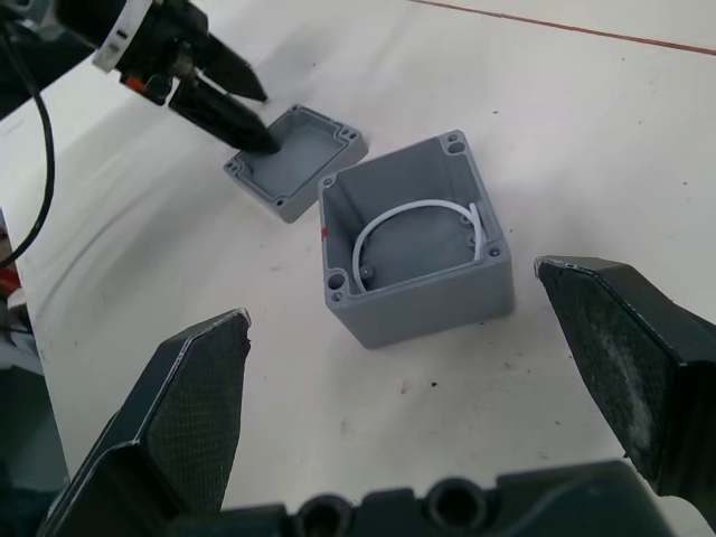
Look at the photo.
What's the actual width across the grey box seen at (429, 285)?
6.7 centimetres

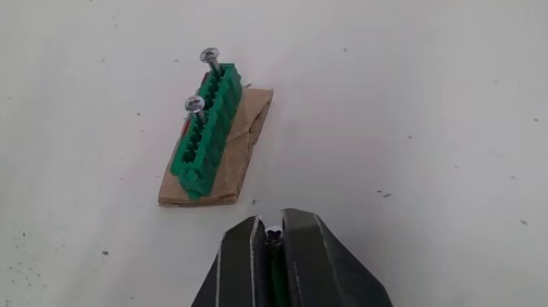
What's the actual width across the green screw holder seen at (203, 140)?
1.3 centimetres

